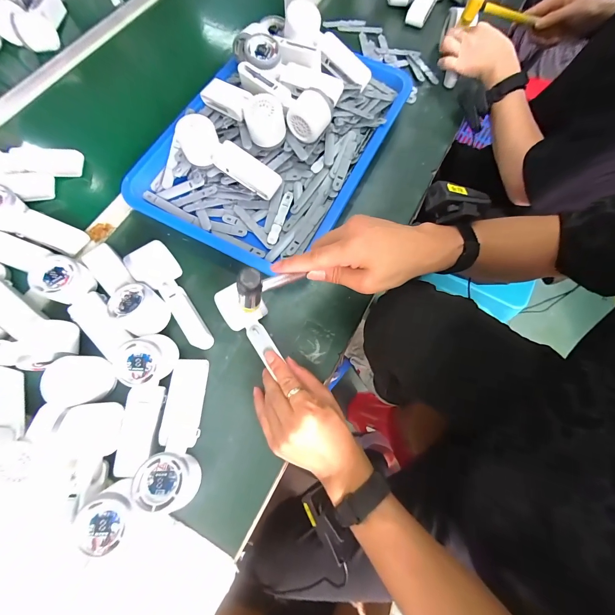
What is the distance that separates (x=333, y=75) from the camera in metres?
0.496

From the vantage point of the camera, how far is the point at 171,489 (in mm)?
299

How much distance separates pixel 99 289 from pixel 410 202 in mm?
497

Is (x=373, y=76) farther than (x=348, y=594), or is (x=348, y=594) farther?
(x=373, y=76)

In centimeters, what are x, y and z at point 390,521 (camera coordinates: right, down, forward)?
(8.2, 21.2, 27.9)

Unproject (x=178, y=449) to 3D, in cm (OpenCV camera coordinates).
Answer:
(-15.2, 16.7, 33.2)

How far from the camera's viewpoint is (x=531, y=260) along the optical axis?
0.355m

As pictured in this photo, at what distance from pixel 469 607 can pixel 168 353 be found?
40.3 centimetres

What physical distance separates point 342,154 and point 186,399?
432 millimetres

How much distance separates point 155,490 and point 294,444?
0.514ft

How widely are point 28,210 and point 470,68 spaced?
30.25 inches

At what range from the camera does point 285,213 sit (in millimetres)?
454

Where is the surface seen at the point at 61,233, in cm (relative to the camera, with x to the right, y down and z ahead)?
(-36.9, -11.1, 42.3)

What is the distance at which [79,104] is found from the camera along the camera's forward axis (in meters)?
0.695

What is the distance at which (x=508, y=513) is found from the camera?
303 millimetres

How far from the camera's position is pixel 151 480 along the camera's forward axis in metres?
0.302

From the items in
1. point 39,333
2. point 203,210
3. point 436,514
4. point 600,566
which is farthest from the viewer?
point 436,514

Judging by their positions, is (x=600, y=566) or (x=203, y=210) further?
(x=203, y=210)

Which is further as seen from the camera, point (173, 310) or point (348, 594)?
point (348, 594)

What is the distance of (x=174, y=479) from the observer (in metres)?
0.301

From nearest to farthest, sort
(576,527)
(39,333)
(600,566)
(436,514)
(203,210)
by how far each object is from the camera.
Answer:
(600,566) < (576,527) < (39,333) < (203,210) < (436,514)

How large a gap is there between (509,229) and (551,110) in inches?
10.92

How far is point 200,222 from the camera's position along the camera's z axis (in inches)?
17.68
